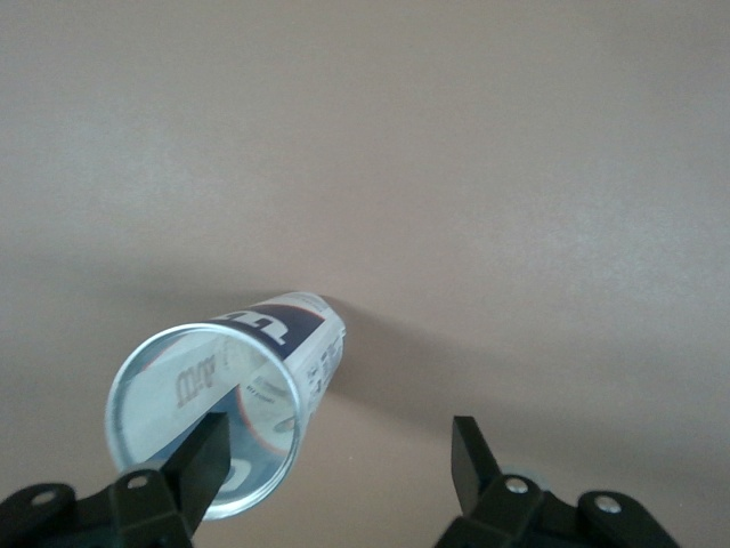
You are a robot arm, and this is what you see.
depth of the surface at [594, 67]
Answer in a sentence. The distance from the camera to the surface at [594, 67] comes out to 13.9 inches.
What is the distance between the camera and the surface at [430, 400]? Answer in a sentence. From the viewpoint of this photo, the surface at [430, 400] is 14.6 inches away.
how far away is the can at pixel [233, 381] from the camera in this shot
Answer in a sentence. The photo places the can at pixel [233, 381] at a depth of 10.6 inches.
Is the surface at [671, 386] nearer than 30 inches to the camera or not? Yep.
Estimate the camera's range to the surface at [590, 513]. Answer in a sentence. In camera coordinates, the surface at [590, 513] has a depth of 3.9 inches.
The surface at [332, 520] is how far from the camera? Answer in a sentence. The camera sees the surface at [332, 520] at a depth of 14.9 inches.
The surface at [292, 64] — depth? Answer in a sentence. In this image, the depth of the surface at [292, 64] is roughly 14.3 inches.
